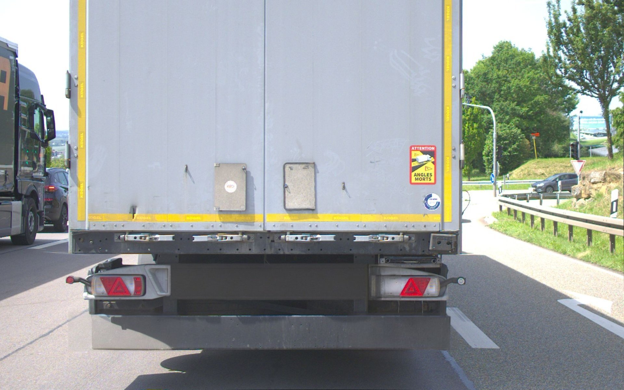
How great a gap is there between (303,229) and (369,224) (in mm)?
417

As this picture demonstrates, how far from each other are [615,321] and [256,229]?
6.24 m

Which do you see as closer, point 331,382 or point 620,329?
point 331,382

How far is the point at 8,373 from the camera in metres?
8.54

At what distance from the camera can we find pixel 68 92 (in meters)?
7.08

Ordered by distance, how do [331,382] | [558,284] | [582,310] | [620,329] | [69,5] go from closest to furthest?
[69,5] < [331,382] < [620,329] < [582,310] < [558,284]

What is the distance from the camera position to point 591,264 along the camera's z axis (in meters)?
19.9

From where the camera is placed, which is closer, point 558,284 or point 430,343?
point 430,343

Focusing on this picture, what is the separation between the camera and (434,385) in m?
7.65

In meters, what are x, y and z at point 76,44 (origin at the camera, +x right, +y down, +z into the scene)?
(-1.48, -0.92, 7.06)

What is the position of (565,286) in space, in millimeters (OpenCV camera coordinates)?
(3612, 1337, 15771)

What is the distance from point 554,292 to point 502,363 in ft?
19.6

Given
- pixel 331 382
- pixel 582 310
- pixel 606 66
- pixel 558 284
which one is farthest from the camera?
pixel 606 66

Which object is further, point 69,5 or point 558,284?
point 558,284

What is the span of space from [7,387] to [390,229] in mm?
3057

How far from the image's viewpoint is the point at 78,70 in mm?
7099

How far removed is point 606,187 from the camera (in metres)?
33.2

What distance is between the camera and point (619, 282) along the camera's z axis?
54.1 feet

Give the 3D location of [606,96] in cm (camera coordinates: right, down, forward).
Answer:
(943, -299, 3536)

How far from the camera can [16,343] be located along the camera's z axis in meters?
9.92

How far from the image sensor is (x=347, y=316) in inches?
321

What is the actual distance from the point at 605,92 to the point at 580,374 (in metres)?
27.9

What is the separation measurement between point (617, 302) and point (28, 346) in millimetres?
7378
